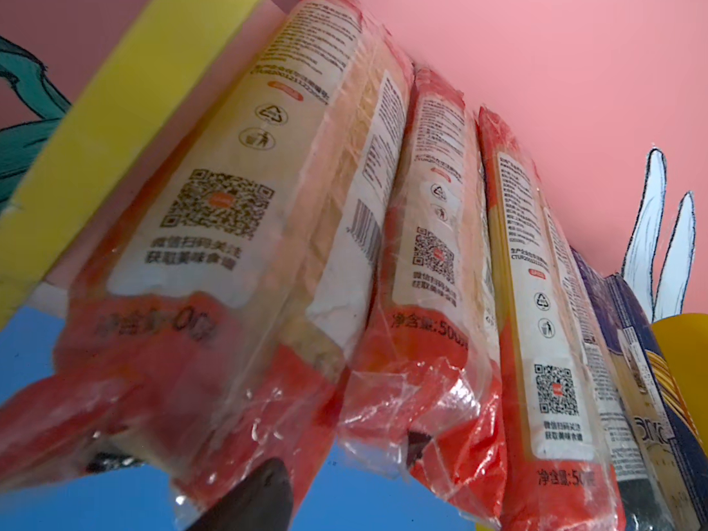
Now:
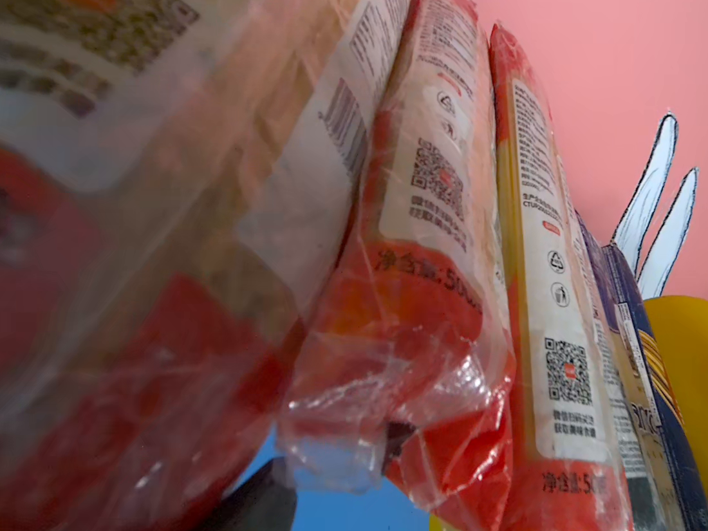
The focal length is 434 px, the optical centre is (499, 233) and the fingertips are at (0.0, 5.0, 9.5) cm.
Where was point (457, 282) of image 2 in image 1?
[448, 329]
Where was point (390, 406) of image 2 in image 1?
[409, 418]
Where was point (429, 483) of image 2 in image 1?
[445, 478]
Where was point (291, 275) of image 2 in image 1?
[339, 337]
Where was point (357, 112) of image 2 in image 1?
[372, 218]
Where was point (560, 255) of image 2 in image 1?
[546, 295]
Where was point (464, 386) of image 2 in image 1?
[459, 402]
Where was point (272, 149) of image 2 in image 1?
[321, 260]
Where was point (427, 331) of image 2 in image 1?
[428, 365]
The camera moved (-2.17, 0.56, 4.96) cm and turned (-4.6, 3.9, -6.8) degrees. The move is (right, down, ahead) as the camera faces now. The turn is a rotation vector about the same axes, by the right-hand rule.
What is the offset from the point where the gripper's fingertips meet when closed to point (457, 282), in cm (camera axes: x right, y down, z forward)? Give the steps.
In image 1: (448, 329)
Lens distortion: small
Without the rotation = (448, 329) rotated by (4.6, -3.9, 6.8) degrees = (410, 286)
Disparity in x = 410 - 457 = -47 px
Pixels from centre = 410 - 499 = -89 px
Depth = (focal length × move right - pixels from centre × move ahead) / disparity = (434 × (-2.17) - (-89) × 4.96) / (-47) = (-941.78 - (-441.44)) / (-47) = -500.34 / (-47) = 10.6 cm
Right of the camera = (x - centre x) × depth / focal length = (457 - 499) × 10.6 / 434 = -1.0 cm
Down from the camera = (y - centre y) × depth / focal length = (282 - 233) × 10.6 / 434 = 1.2 cm
Offset = (right, down, depth) - fingertips = (-1.0, 1.2, 10.6) - (0.0, 5.0, 9.5) = (-1.0, -3.8, 1.1) cm
Would closing now pinch that exact spot? no
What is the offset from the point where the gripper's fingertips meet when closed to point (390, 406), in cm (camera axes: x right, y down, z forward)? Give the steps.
In image 1: (409, 418)
Lens distortion: small, but non-square pixels can throw off triangulation
Depth ≈ 9.1 cm
Right of the camera ≈ -2.3 cm
Down from the camera ≈ 3.4 cm
Offset = (right, down, depth) - fingertips = (-2.3, 3.4, 9.1) - (0.0, 5.0, 9.5) = (-2.3, -1.6, -0.4) cm
Would closing now pinch that exact spot? maybe
